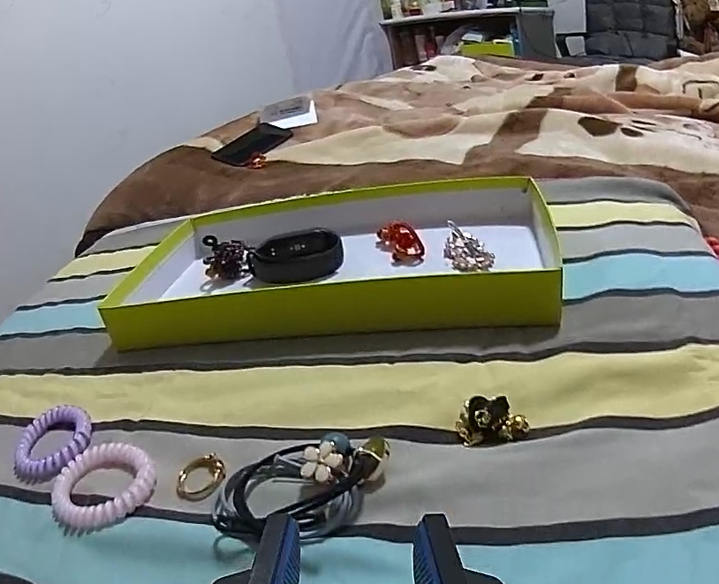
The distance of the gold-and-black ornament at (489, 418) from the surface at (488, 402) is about 0.9 cm.
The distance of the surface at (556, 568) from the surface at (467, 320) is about 14.7 cm.
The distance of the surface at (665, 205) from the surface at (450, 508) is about 33.4 cm.
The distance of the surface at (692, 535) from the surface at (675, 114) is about 102.8 cm.
